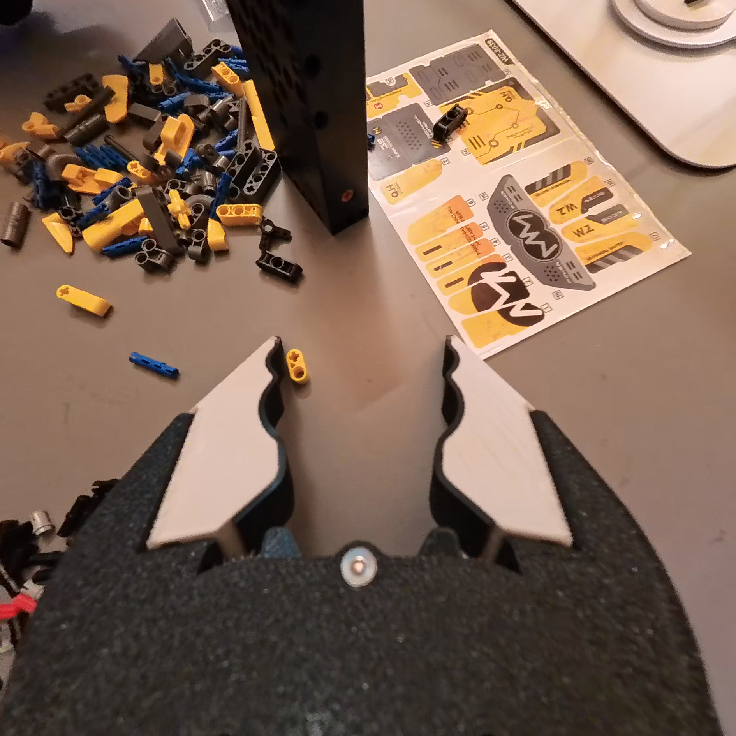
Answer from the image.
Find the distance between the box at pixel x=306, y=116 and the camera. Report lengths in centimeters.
11.2 centimetres
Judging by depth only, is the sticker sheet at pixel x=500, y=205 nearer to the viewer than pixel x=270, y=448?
No
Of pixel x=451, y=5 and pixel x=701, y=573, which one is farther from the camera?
Pixel x=451, y=5
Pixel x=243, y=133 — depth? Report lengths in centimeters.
17.9 centimetres
